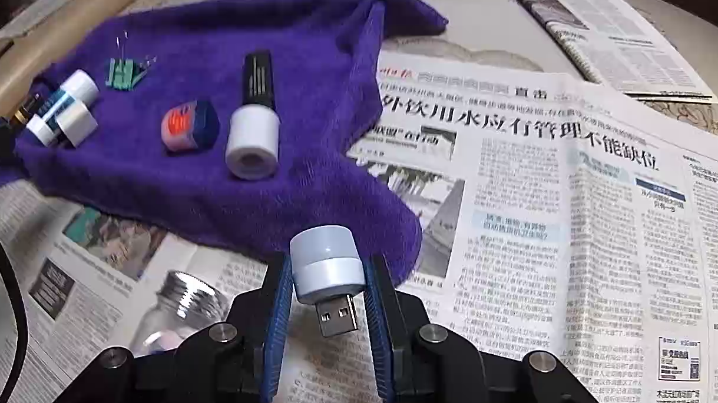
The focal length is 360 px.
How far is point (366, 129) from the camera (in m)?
0.214
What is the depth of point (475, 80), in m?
0.241
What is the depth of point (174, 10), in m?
0.327
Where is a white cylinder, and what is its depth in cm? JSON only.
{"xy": [254, 125], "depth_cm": 19.1}
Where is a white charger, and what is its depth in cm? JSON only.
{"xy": [326, 260], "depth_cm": 11.0}
